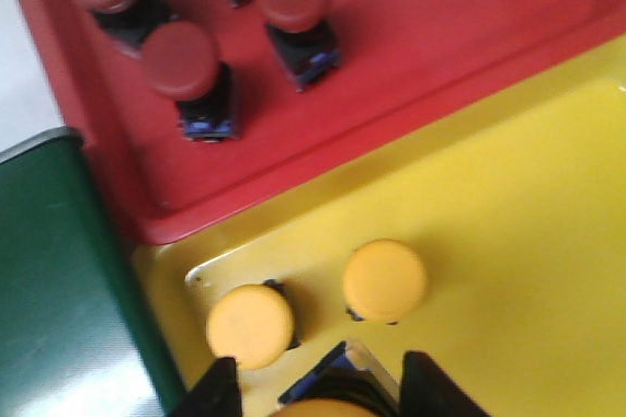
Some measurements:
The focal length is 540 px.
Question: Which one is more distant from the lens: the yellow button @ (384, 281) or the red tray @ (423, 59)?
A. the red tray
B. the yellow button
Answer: A.

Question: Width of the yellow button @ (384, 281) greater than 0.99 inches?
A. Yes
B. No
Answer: A.

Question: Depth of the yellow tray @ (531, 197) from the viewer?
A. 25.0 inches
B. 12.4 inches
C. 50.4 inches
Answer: B.

